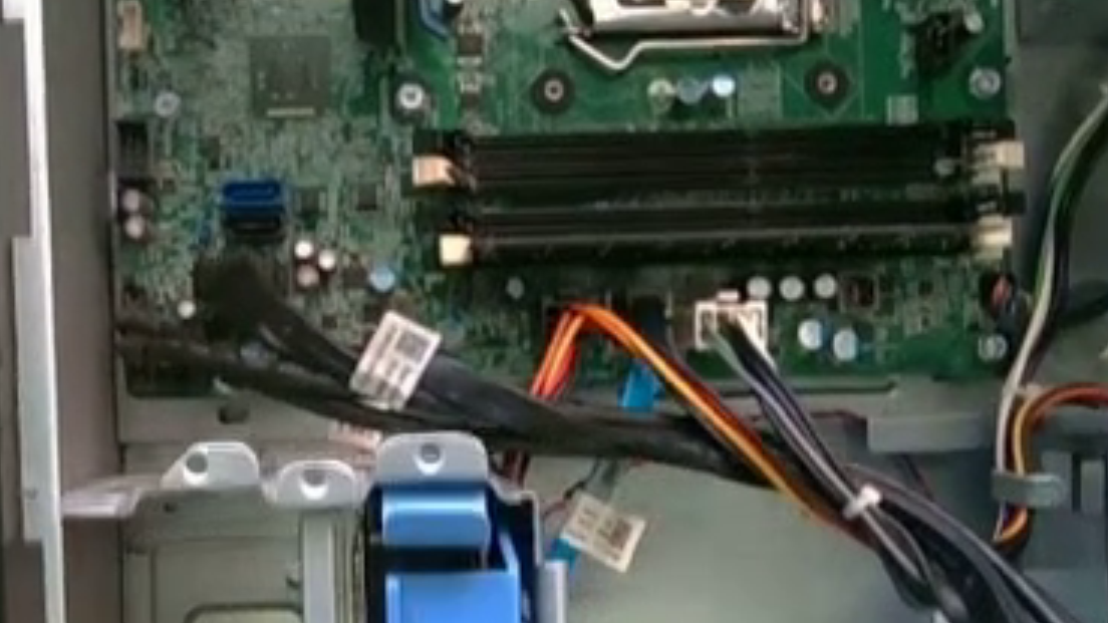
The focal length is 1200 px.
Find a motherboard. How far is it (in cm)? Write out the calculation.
Pixel: (528, 10)
Edge pixels: (112, 45), (1007, 45)
Apparent size = 1007 - 112 = 895 px
Physical size ≈ 24.8 cm
Distance = focal length × physical size / apparent size = 1200 × 24.8 / 895 = 33.3 cm
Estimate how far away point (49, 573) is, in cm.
17.7
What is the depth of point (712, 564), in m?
0.35
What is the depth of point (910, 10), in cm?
32.9
